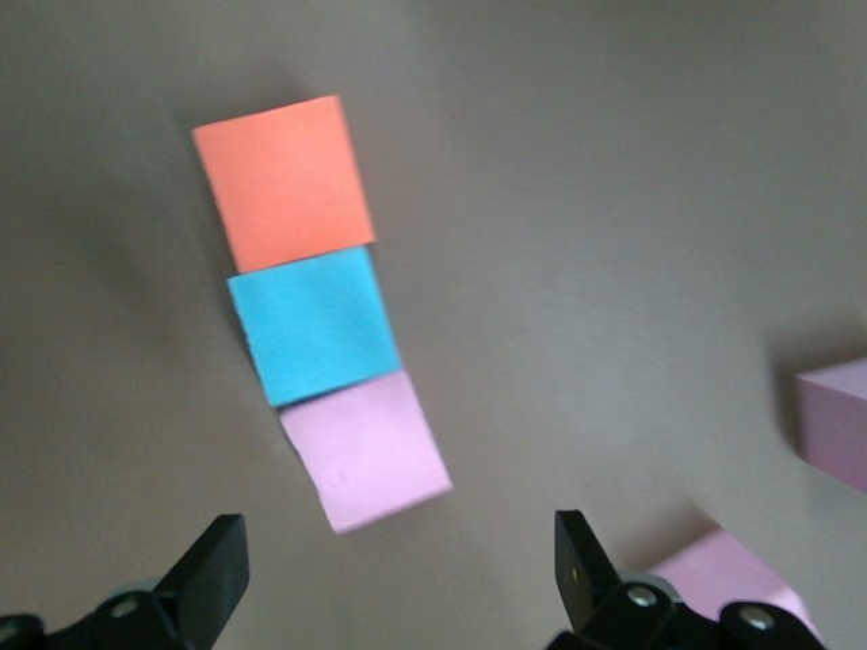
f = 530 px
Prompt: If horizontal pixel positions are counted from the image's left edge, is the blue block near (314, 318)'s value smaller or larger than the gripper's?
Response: Smaller.

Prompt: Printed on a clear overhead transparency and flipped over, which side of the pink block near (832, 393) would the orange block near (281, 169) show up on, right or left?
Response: Right.

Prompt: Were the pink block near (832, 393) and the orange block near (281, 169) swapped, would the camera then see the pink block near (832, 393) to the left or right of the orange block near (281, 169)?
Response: Left.

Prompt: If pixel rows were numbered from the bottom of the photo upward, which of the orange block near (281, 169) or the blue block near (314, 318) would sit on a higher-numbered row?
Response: The orange block.

